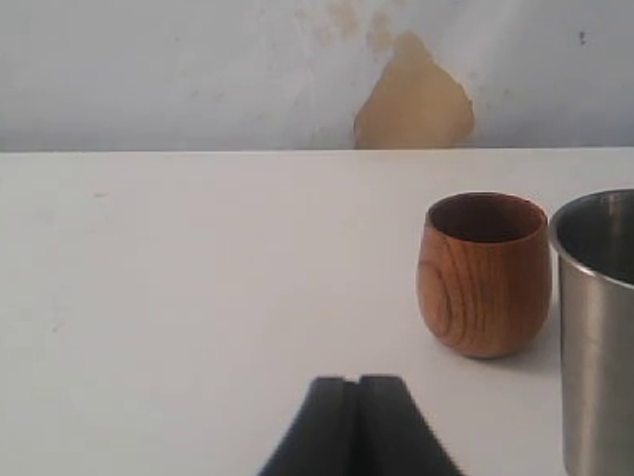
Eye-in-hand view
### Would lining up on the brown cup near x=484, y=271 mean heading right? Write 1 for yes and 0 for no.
1

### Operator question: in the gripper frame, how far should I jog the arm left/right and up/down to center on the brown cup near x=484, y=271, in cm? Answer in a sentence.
To center the brown cup near x=484, y=271 on the tool axis, the gripper moves 7.0 cm to the right and 10.0 cm down.

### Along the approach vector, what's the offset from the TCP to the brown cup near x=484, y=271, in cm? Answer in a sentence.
Counting only the direction the gripper points, the brown cup near x=484, y=271 is ahead of the jaw tips by 26.7 cm.

